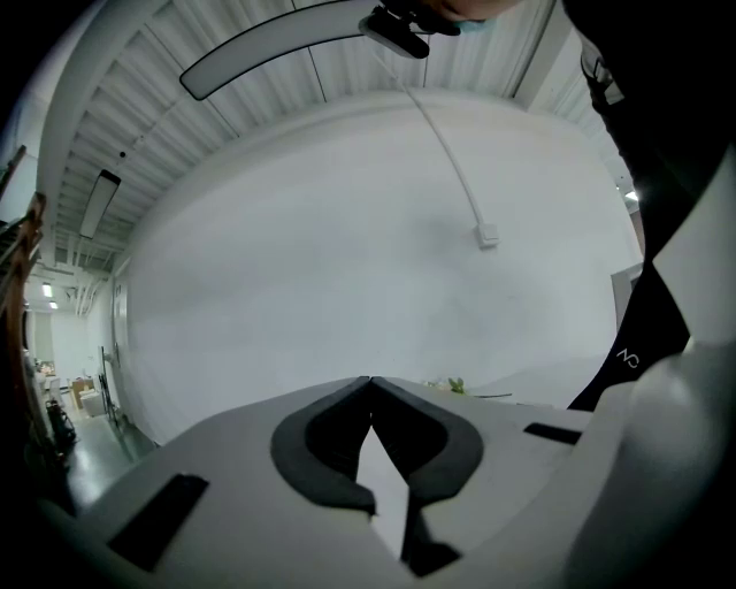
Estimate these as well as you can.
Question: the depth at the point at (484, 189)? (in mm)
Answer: ~631 millimetres

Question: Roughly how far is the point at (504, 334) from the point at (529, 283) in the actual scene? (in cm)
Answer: ~24.9 centimetres

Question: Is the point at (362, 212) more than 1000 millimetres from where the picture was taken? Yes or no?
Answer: no

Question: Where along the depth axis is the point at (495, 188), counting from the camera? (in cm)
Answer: ~62.6 centimetres

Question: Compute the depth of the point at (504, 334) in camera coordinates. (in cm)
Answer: ~56.5 centimetres

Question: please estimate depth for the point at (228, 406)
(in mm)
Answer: ~648 millimetres

